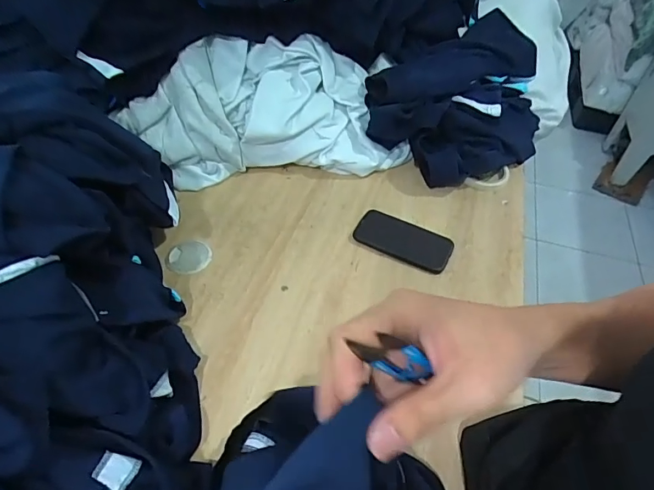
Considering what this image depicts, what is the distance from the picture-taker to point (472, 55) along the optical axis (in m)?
0.89

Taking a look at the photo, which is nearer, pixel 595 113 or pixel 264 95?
pixel 264 95

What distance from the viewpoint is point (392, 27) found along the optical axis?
822 millimetres

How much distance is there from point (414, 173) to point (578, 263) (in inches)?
53.42

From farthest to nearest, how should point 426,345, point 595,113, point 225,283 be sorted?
1. point 595,113
2. point 225,283
3. point 426,345

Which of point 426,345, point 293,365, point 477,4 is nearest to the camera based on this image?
point 426,345

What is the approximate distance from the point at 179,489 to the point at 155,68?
2.190 ft

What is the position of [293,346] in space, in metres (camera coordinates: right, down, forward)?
(-0.044, 0.135, 0.585)

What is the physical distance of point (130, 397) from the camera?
1.436 ft

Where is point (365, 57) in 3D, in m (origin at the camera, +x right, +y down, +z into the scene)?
(0.078, -0.374, 0.882)

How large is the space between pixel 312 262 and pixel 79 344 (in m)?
0.35

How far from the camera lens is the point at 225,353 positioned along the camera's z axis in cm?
57.9

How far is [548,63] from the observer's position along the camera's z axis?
1013mm

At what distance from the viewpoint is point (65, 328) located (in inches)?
15.52

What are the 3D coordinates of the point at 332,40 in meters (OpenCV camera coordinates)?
(0.011, -0.391, 0.844)

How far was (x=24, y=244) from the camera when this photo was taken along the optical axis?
38.1 centimetres

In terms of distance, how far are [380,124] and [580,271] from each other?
1450 mm

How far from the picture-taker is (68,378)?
0.40m

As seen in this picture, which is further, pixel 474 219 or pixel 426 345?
pixel 474 219

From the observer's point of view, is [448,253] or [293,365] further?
[448,253]

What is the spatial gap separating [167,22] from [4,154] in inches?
17.38

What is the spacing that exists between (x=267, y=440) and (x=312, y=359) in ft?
0.45

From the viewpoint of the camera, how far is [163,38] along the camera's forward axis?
2.543 ft
